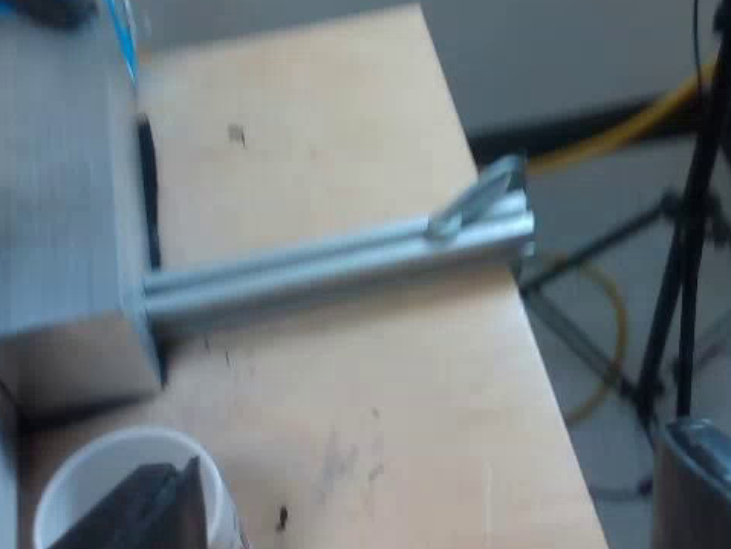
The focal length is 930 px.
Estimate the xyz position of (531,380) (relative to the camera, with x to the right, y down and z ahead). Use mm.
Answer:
(97, 62, 540)

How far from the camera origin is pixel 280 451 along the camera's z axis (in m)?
0.528

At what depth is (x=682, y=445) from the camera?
0.346 ft

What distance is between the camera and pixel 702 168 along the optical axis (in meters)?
0.983

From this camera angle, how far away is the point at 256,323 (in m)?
0.584

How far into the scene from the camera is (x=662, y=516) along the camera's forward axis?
0.110 m

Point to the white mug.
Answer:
[101, 485]

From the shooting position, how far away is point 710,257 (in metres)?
1.593

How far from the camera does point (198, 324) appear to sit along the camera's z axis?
57.7 cm

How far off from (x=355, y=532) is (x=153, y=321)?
17.8 cm

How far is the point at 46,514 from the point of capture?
0.413 m

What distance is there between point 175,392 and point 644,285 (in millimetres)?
1169

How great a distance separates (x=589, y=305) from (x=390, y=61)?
3.023ft

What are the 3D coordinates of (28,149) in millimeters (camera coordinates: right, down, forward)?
(-205, -76, 584)

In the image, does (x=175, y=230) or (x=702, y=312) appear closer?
(x=175, y=230)

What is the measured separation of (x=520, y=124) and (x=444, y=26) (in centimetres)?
27.2

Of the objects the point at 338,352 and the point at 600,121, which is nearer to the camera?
the point at 338,352

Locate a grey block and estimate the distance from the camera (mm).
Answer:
(46, 224), 543 mm

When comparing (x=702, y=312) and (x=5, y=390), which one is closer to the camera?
(x=5, y=390)
